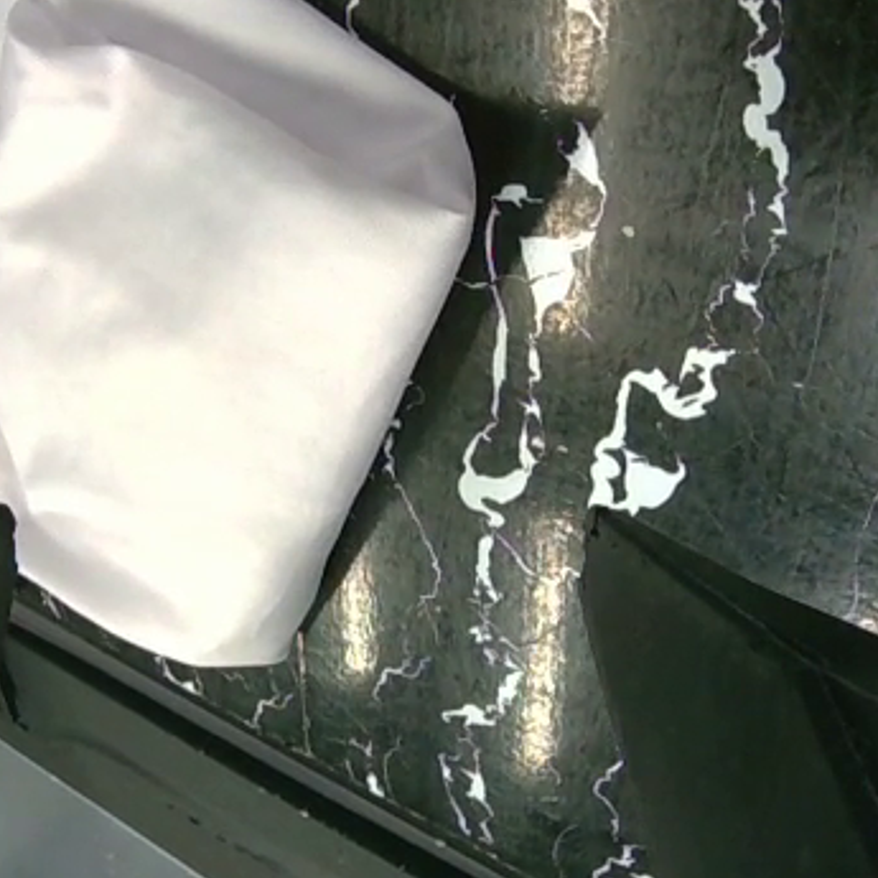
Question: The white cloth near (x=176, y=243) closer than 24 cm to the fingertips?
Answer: yep

